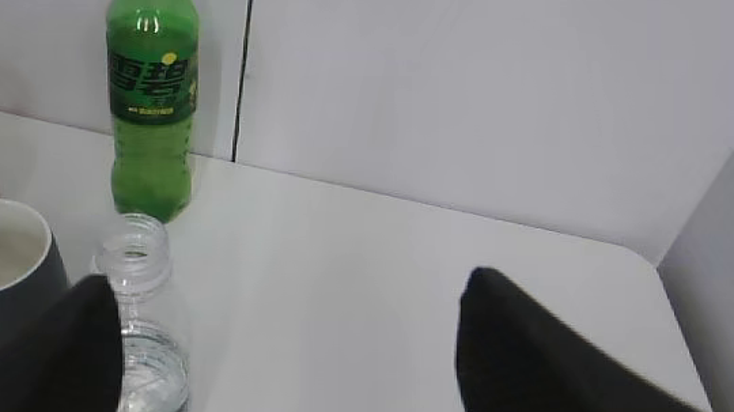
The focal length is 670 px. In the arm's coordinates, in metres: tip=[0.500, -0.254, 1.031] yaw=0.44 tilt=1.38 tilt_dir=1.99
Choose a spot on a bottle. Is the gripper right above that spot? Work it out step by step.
Bottle: at (152, 21)
Where the gripper would land: below the image
Error right in the image ≈ -0.078 m
Error up in the image ≈ 0.336 m
Image right, in the arm's axes = (cos(yaw), sin(yaw)) = (cos(0.44), sin(0.44)) = (0.905, 0.426)
Image up, in the arm's axes = (-sin(yaw), cos(yaw)) = (-0.426, 0.905)
Move = error right · image right + error up · image up = -0.078 · (0.905, 0.426) + 0.336 · (-0.426, 0.905) = (-0.214, 0.271) m
Target = tip + move = (0.500, -0.254) + (-0.214, 0.271) = (0.286, 0.017) m
Length of the move = √((-0.214)² + 0.271²) = 0.345 m
Lined up (within 0.02 m)? 0.345 ≥ 0.02, so no
